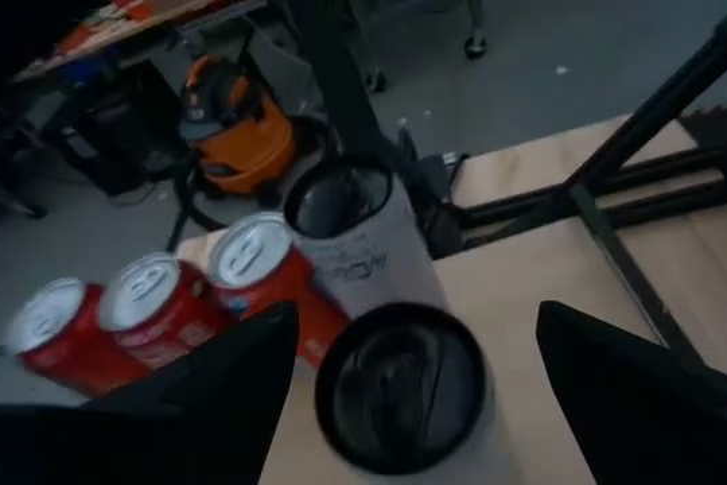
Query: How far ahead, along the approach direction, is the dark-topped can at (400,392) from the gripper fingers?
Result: 0.017 m more.
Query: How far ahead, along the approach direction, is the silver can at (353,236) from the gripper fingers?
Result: 0.078 m more.
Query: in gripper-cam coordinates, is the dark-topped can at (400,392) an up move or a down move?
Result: Nudge it down.
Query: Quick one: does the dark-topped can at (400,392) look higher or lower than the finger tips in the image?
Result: In the image, the dark-topped can at (400,392) appears lower than the finger tips.
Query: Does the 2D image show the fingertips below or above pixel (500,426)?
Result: In the 2D image, the fingertips are above pixel (500,426).
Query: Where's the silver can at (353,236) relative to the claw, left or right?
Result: Going by the photo, left.
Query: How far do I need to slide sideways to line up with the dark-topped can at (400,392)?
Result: Roughly 0.004 m to the left.
